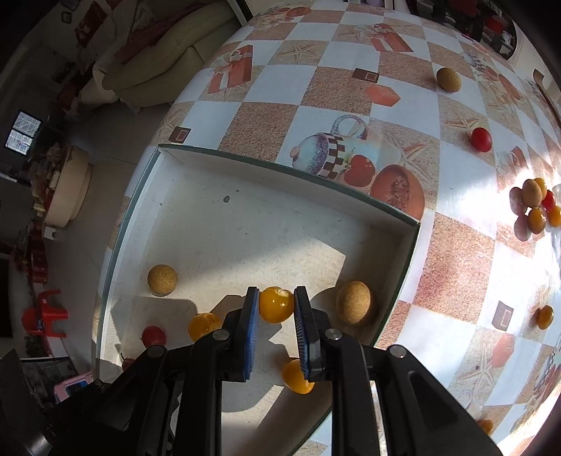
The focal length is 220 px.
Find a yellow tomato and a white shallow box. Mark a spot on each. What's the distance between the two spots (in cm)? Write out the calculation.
Yellow tomato: at (275, 301), depth ≈ 11.7 cm
White shallow box: at (234, 223), depth ≈ 16.0 cm
Difference in the image plane ≈ 5.5 cm
Depth difference = 16.0 − 11.7 = 4.3 cm
Total distance = √(difference in the image plane² + depth difference²) = √(5.5² + 4.3²) = 7.0 cm
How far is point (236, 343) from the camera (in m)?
0.08
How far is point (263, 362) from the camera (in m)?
0.14
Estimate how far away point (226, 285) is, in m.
0.15
